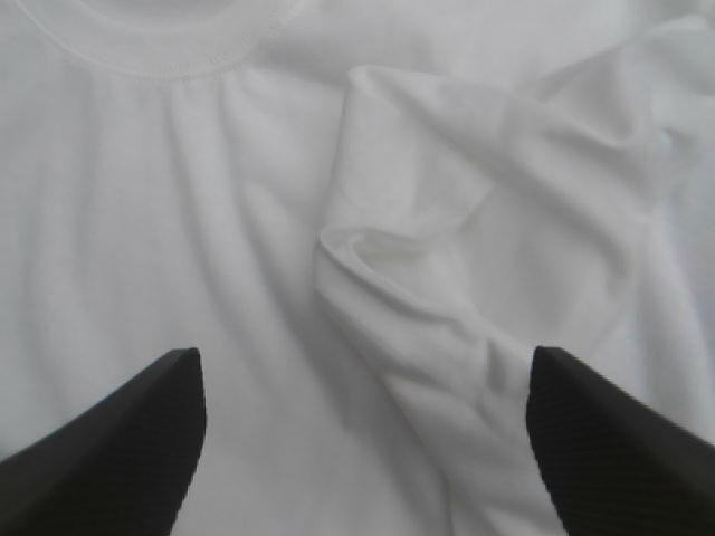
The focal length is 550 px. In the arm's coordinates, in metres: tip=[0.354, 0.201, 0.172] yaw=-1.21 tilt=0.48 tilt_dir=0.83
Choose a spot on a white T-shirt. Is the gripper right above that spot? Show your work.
White T-shirt: pixel (140, 279)
Spot straight below the gripper: (411, 344)
Gap right in the image ≈ -0.124 m
Gap up in the image ≈ 0.021 m
Image right, in the arm's axes = (cos(yaw), sin(yaw)) = (cos(-1.21), sin(-1.21)) = (0.353, -0.936)
Image up, in the arm's axes = (-sin(yaw), cos(yaw)) = (0.936, 0.353)
Move = gap right * image right + gap up * image up = -0.124 * (0.353, -0.936) + 0.021 * (0.936, 0.353) = (-0.024, 0.123) m
New position = tip + move = (0.354, 0.201) + (-0.024, 0.123) = (0.330, 0.324) m
Distance to move = sqrt((-0.024)^2 + 0.123^2) = 0.125 m
Lined up (within 0.02 m)? 0.125 >= 0.02, so no
